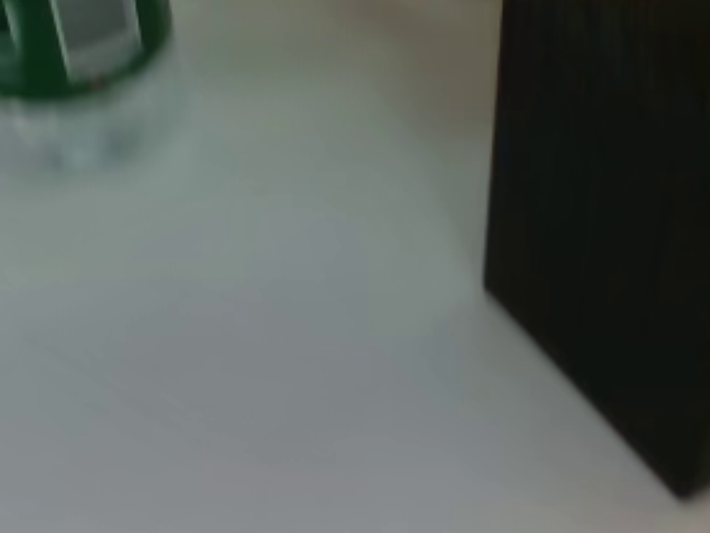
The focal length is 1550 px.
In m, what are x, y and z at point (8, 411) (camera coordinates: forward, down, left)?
(0.354, 0.033, 0.079)

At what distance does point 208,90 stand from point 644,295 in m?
0.158

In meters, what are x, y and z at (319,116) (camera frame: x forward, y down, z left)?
(0.414, -0.040, 0.009)

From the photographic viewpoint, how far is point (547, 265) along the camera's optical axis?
1.102 ft

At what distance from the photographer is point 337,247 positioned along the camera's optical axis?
38.3 centimetres

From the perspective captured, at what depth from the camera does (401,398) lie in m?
0.355

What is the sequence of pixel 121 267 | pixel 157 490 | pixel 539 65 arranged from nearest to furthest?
pixel 539 65 → pixel 157 490 → pixel 121 267

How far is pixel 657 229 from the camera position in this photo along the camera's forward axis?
290 mm

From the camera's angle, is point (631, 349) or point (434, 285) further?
point (434, 285)

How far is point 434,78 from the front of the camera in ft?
1.384

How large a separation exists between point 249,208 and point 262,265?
0.063 feet

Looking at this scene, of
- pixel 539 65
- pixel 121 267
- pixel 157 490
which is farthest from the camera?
pixel 121 267

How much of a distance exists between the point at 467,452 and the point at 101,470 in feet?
0.263

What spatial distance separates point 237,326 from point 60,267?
0.160ft

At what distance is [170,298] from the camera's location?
374 mm

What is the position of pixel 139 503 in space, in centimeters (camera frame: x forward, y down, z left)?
(33.9, 5.1, 4.7)

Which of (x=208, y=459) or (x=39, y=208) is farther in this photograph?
(x=39, y=208)

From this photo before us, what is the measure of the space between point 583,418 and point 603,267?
0.161ft

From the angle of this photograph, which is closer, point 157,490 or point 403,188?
point 157,490

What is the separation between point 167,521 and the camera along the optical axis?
13.23 inches

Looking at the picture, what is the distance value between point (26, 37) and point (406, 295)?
0.358 ft

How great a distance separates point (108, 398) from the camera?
0.356 meters

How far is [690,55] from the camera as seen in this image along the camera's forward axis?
34.6 cm
